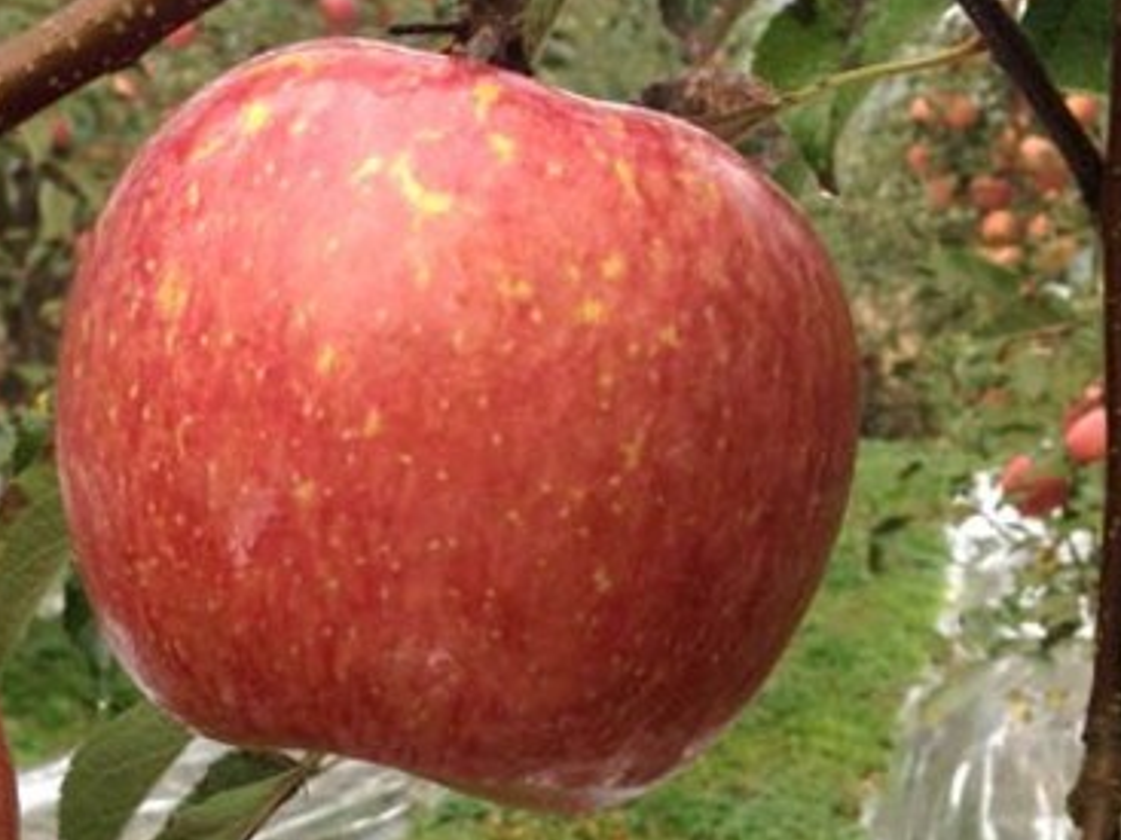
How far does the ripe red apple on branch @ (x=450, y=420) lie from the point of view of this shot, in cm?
36.7 centimetres
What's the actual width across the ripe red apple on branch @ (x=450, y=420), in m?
0.088 metres
